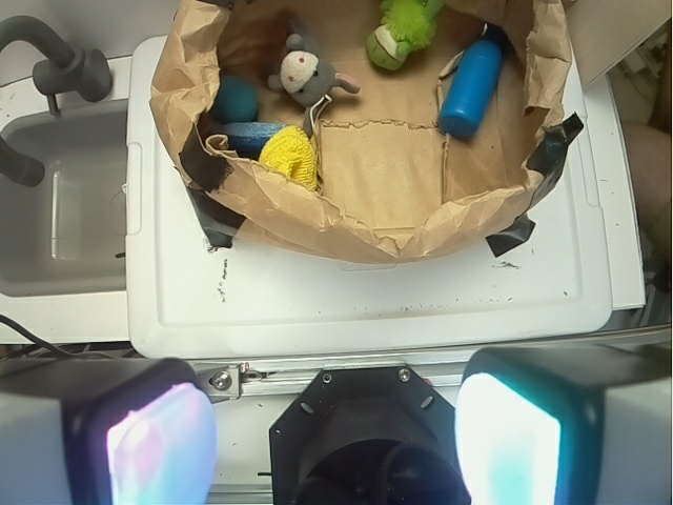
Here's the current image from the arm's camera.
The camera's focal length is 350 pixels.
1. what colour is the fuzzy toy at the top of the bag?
bright green
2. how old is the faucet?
I can't tell the faucet's age from the photo.
3. At what distance from the camera does the dark faucet seen at column 63, row 63 appear, in centimetres?
28.3 centimeters
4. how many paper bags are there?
There is one paper bag.
